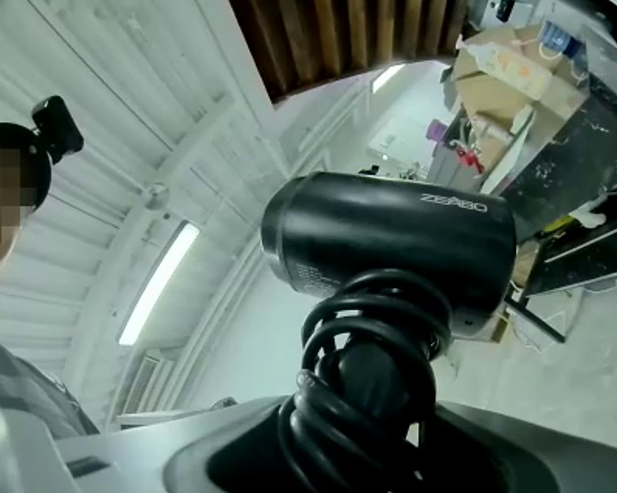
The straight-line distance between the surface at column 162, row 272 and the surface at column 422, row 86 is 185 inches.
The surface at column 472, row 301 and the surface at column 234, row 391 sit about 128 inches from each other.
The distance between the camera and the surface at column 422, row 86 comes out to 139 inches.
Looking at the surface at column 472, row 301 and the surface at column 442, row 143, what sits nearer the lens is the surface at column 472, row 301.
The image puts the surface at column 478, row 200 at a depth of 4 inches.
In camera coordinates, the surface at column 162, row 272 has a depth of 71 inches.
